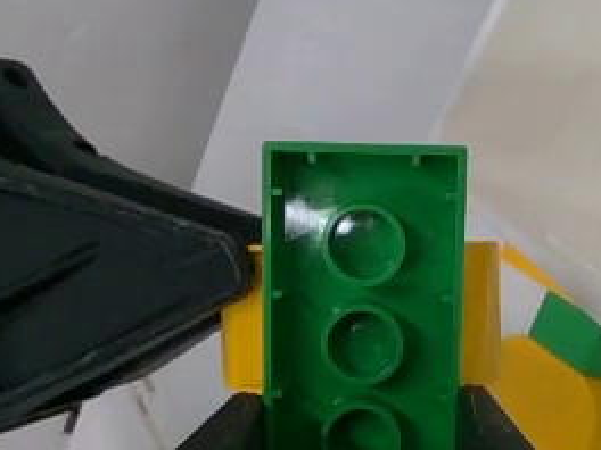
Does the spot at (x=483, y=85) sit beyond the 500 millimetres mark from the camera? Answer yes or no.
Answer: No.
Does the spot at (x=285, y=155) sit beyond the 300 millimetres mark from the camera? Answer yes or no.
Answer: No.
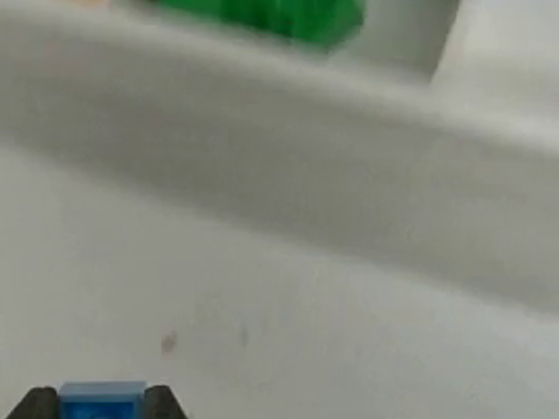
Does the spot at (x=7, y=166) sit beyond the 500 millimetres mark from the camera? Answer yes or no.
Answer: No.
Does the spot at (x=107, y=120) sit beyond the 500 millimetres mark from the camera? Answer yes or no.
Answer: No.
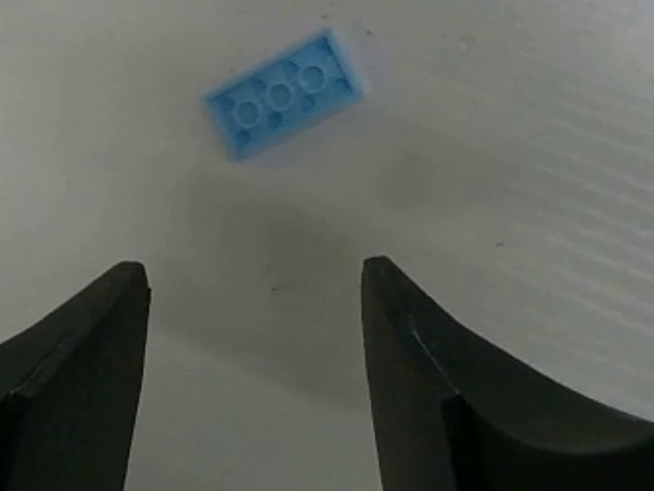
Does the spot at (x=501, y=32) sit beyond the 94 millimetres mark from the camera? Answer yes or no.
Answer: Yes.
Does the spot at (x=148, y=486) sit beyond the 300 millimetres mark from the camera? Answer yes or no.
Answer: No.
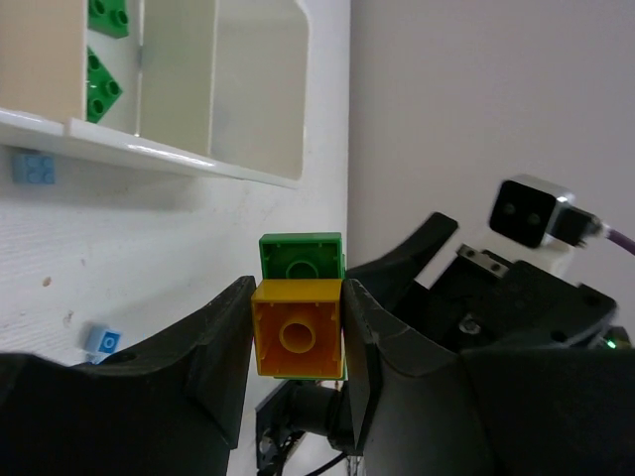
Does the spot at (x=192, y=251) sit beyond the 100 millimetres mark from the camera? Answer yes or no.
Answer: Yes.
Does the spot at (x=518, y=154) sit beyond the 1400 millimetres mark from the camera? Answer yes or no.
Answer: No.
